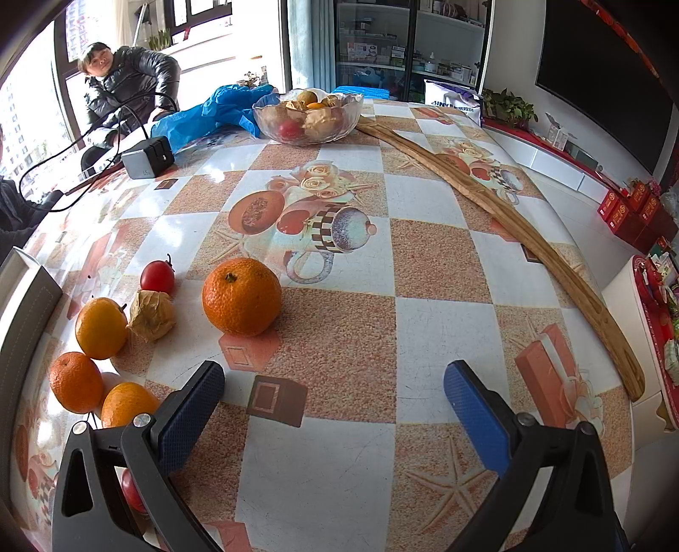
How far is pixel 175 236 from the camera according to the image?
165 mm

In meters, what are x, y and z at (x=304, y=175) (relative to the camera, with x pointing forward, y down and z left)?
(0.207, -0.098, 0.024)

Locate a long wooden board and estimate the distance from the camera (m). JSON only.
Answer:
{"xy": [500, 212], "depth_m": 0.168}

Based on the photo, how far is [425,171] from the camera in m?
0.216

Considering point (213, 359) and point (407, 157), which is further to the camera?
point (407, 157)

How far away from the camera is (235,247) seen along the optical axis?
15.7cm

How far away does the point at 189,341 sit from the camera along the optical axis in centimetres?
11.9

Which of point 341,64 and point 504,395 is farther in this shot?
point 341,64

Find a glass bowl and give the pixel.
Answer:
(272, 115)

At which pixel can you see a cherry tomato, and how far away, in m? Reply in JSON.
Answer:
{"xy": [156, 276], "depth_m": 0.123}

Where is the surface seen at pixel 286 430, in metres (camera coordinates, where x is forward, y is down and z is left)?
(0.096, 0.058, 0.019)

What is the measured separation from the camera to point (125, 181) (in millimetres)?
238

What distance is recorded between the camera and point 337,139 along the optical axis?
25.7cm

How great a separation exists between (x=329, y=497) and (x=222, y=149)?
1.075 ft

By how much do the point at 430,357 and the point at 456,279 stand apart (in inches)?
2.12

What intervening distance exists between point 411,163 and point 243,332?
21.7 cm

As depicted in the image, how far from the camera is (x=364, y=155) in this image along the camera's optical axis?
0.758 ft

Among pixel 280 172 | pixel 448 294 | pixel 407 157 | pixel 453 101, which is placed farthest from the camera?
pixel 453 101

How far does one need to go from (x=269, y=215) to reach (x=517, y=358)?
7.11 inches

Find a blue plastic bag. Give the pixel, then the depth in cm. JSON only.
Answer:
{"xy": [213, 110], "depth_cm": 25.1}

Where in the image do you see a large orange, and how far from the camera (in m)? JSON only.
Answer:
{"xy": [241, 296], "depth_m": 0.103}

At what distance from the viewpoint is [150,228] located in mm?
174

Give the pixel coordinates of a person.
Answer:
(122, 80)
